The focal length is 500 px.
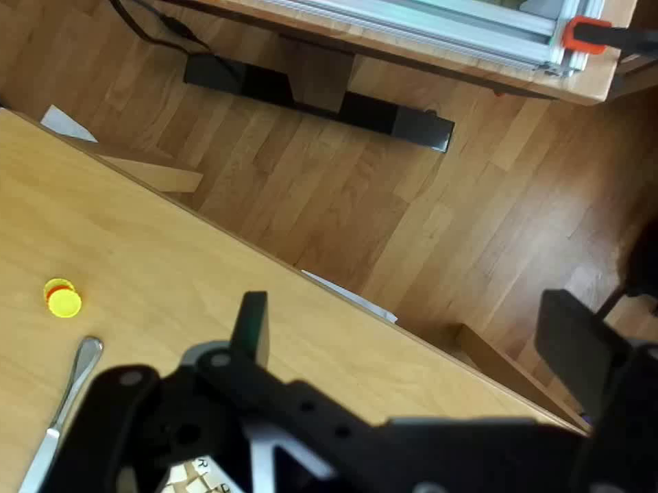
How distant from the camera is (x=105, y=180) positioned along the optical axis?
0.534m

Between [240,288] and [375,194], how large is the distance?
33.98 inches

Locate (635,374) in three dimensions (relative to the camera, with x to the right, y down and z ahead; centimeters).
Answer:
(6.4, 2.7, 10.8)

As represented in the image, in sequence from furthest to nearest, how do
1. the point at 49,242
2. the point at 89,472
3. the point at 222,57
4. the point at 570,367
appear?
the point at 222,57
the point at 49,242
the point at 570,367
the point at 89,472

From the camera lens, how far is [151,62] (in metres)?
1.333

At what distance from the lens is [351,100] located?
51.20 inches

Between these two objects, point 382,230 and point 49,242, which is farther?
point 382,230

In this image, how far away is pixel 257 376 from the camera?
0.108 m

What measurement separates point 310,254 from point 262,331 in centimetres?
124.2

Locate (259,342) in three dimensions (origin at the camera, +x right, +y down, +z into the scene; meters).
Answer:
(-0.018, 0.025, 0.131)

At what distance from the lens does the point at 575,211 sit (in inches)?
53.72

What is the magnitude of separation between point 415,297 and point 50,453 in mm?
1001

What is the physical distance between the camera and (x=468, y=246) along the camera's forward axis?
1375 mm

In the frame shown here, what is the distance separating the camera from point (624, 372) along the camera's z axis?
0.110 meters

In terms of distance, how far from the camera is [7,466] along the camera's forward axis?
567mm

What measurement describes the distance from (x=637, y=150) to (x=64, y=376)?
1.414 meters

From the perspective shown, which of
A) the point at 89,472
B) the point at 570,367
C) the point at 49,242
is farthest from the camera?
the point at 49,242

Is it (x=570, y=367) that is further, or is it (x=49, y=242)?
(x=49, y=242)

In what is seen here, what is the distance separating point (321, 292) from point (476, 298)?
3.072ft

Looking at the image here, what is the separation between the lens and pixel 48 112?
52.83 inches

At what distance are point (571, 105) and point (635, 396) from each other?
1.421 meters

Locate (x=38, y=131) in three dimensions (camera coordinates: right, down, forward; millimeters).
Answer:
(-311, -124, 528)

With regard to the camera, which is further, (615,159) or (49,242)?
(615,159)
